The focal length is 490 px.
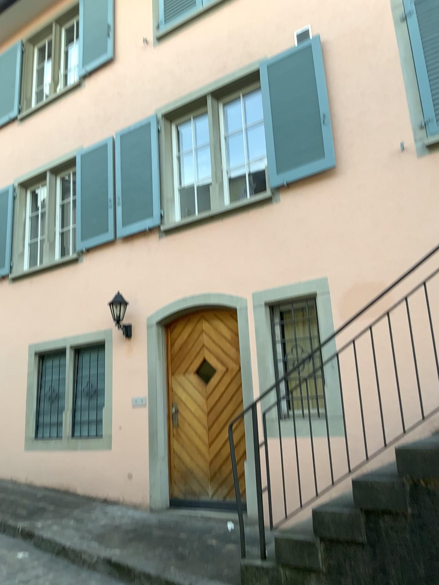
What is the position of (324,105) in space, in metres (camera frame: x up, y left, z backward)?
(1.81, -1.01, -4.76)

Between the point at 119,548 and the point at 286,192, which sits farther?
the point at 286,192

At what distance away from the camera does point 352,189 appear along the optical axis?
14.8 feet

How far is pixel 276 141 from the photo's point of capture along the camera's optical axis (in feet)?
16.1

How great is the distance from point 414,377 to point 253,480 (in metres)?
1.55

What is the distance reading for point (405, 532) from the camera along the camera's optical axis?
2.74m

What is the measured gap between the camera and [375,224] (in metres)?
4.35

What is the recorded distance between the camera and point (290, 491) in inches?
170

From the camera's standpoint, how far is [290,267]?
475 cm

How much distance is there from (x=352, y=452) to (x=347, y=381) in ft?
1.92

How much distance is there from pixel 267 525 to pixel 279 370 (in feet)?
5.55

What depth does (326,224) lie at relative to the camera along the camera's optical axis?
4613 millimetres

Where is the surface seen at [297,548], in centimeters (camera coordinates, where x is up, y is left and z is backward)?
(-161, -48, -306)

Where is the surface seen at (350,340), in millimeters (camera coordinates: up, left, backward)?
(-436, -1136, -4301)

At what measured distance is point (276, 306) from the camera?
4.90 metres

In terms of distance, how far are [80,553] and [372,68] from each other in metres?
4.93

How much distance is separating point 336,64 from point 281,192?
1.31m

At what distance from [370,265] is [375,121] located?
1.35 metres

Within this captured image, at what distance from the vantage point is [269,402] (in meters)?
4.61

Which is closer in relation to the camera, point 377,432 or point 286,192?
point 377,432
